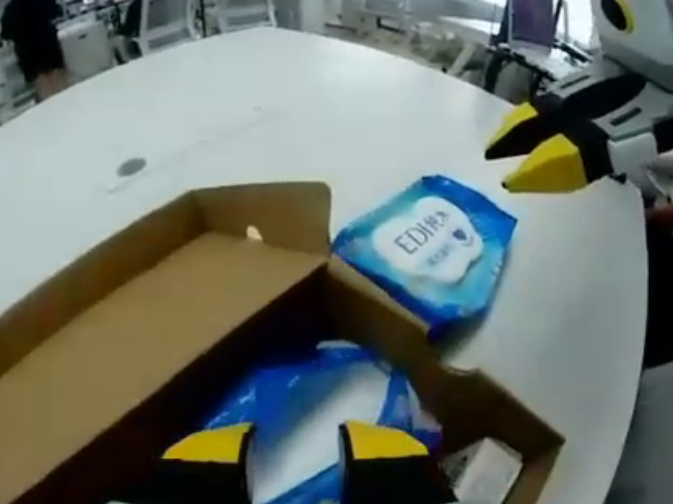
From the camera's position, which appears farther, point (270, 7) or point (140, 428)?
point (270, 7)

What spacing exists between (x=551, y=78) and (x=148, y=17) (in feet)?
7.855

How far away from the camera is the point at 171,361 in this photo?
13.1cm

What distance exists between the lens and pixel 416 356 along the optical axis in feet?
0.525

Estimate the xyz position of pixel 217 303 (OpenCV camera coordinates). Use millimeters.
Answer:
(-60, 26, 165)

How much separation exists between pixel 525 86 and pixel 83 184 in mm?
2254

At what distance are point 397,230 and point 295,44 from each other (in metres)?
0.744

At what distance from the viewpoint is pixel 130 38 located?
177.3 centimetres

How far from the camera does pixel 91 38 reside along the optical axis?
1798 millimetres

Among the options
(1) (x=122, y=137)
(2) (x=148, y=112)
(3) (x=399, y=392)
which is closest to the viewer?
(3) (x=399, y=392)

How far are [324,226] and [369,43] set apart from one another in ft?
14.348

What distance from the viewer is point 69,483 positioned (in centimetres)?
9.0

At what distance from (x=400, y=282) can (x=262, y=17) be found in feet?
10.337

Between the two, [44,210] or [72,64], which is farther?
[72,64]

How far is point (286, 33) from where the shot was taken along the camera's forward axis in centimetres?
88.5

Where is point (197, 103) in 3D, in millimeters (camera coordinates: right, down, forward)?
(-221, -250, 495)

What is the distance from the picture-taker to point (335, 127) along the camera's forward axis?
456 millimetres

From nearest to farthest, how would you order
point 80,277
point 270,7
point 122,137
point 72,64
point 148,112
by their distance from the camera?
point 80,277 → point 122,137 → point 148,112 → point 72,64 → point 270,7

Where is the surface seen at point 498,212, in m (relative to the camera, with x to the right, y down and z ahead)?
(0.158, -0.040, 0.308)

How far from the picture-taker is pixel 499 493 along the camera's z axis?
0.393 feet

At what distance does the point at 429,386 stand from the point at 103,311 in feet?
0.726

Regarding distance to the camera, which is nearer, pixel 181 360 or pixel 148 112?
pixel 181 360

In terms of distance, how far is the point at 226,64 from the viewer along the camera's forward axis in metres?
0.644
